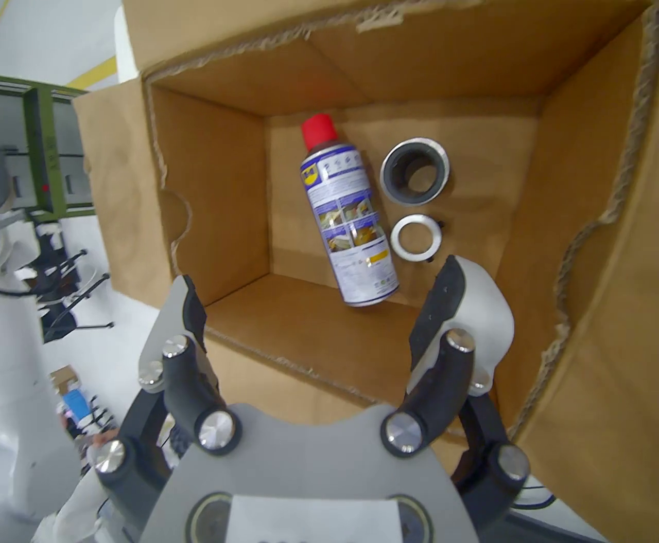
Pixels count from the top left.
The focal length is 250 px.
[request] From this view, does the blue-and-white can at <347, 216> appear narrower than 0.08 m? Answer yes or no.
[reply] Yes
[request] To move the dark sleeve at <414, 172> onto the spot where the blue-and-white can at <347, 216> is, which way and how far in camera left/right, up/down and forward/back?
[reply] Left: 0.070 m, down: 0.049 m and back: 0.011 m
